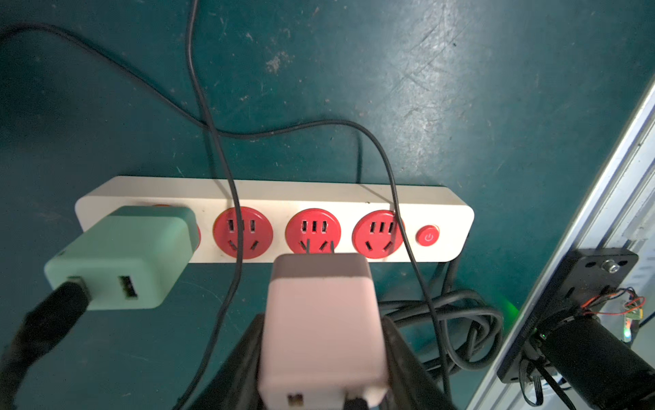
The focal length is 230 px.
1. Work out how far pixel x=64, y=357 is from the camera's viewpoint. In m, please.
0.211 meters
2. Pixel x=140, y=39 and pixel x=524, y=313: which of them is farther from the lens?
Pixel x=524, y=313
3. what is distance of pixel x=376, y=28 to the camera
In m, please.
0.130 meters
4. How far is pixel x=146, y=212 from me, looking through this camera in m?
0.121 meters
